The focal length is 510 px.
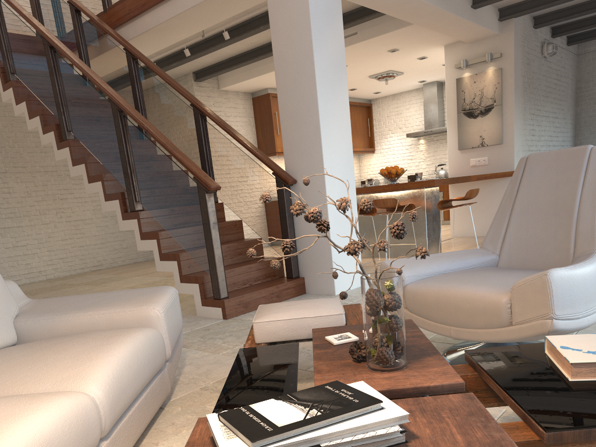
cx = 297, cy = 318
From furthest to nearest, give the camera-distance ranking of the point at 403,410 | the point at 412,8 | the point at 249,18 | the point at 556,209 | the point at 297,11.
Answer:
the point at 249,18
the point at 412,8
the point at 297,11
the point at 556,209
the point at 403,410

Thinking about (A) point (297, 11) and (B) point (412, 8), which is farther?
(B) point (412, 8)

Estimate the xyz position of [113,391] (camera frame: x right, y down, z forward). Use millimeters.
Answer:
(-626, 249, 1720)

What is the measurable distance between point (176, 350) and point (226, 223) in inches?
102

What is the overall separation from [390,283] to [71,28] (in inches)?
260

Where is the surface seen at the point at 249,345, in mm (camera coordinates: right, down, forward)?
(-212, 119, 2212)

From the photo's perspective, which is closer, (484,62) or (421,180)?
(421,180)

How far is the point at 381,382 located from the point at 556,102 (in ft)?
29.5

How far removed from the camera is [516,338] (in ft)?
6.84

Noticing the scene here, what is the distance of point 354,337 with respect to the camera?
1.82 metres

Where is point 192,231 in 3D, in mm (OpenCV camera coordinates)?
(-868, -713, 4171)

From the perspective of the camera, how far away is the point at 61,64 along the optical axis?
4842 mm

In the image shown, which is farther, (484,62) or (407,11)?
(484,62)

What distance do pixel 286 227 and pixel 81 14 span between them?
14.5 ft

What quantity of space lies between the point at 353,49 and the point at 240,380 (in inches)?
267

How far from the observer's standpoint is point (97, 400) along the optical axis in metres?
1.62

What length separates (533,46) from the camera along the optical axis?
24.4ft

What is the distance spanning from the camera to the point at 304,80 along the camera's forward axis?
423 cm

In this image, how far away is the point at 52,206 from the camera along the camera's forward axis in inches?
327

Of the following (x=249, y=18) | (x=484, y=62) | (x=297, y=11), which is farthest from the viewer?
(x=484, y=62)

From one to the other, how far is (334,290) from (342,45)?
2.11 metres

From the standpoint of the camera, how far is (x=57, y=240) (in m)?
8.42

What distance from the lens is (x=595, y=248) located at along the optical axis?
92.9 inches
